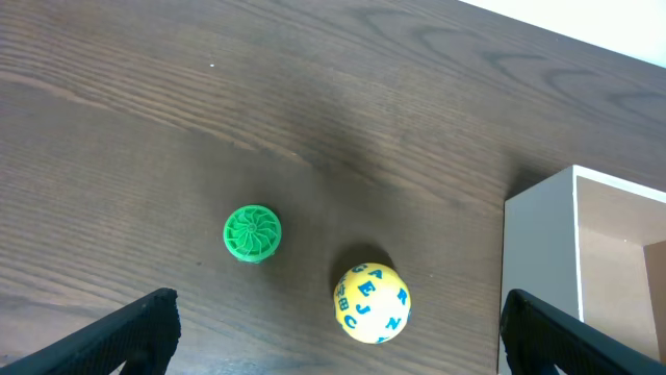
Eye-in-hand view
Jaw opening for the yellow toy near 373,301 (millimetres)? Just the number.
61
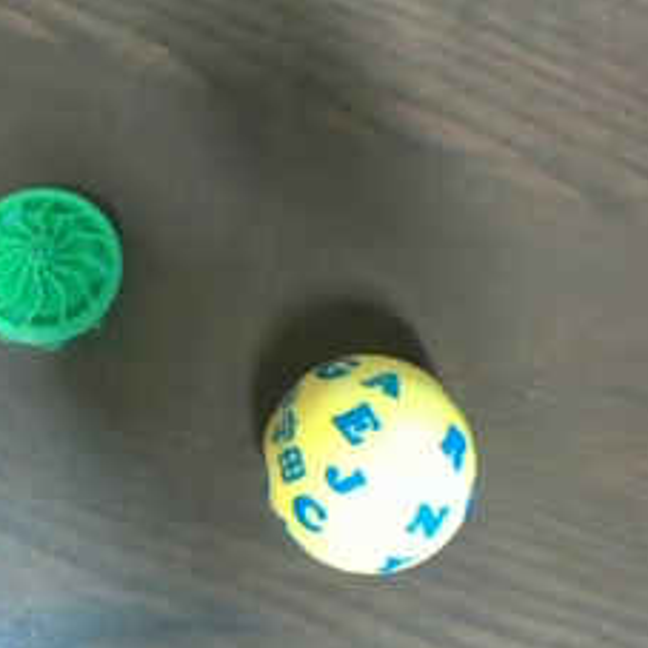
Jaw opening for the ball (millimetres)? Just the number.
62
